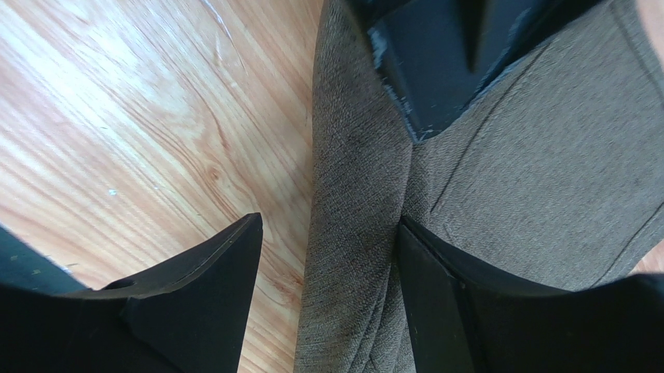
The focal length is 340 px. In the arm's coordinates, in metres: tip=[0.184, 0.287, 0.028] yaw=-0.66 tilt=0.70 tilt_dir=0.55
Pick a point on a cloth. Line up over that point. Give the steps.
Cloth: at (531, 185)
Spot straight below the gripper: (326, 223)
Gap right in the picture ~ 0.128 m
Gap up in the picture ~ 0.005 m
Picture right, in the arm's axes = (cos(yaw), sin(yaw)) = (cos(-0.66), sin(-0.66)) = (0.790, -0.613)
Picture up, in the arm's axes = (-sin(yaw), cos(yaw)) = (0.613, 0.790)
Move = gap right * picture right + gap up * picture up = 0.128 * (0.790, -0.613) + 0.005 * (0.613, 0.790) = (0.104, -0.075) m
Target = tip + move = (0.184, 0.287) + (0.104, -0.075) = (0.288, 0.212) m
Distance to move = sqrt(0.104**2 + (-0.075)**2) = 0.128 m
Lined up to begin with (within 0.02 m)? 0.128 >= 0.02, so no
